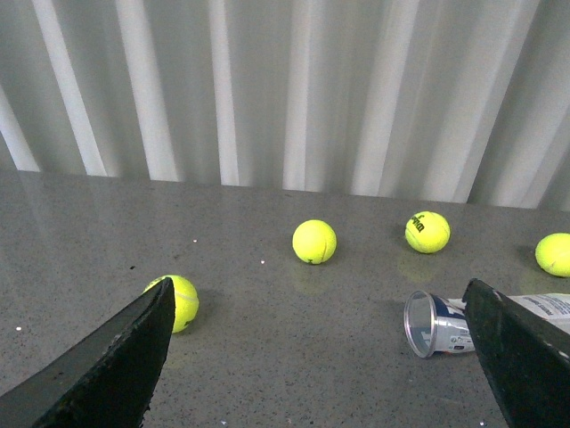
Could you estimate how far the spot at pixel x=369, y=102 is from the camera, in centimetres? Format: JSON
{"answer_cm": 65.5}
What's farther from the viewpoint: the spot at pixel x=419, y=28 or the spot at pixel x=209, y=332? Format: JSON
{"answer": "spot at pixel x=419, y=28"}
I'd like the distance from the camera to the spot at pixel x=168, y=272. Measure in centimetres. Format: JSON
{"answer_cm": 51.5}
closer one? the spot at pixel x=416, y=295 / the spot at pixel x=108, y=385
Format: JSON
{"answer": "spot at pixel x=108, y=385"}
